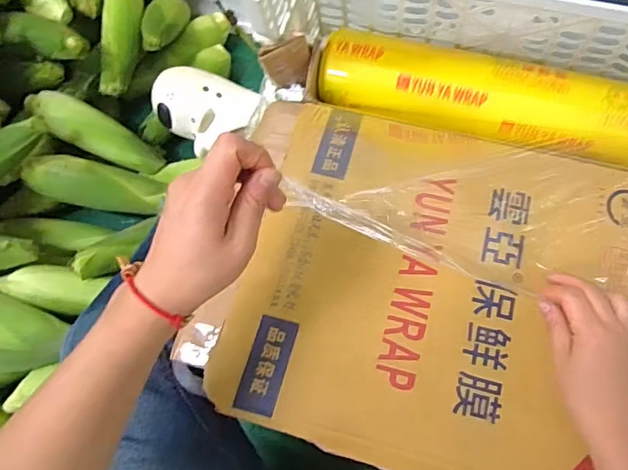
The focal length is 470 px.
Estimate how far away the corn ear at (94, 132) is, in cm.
75.3
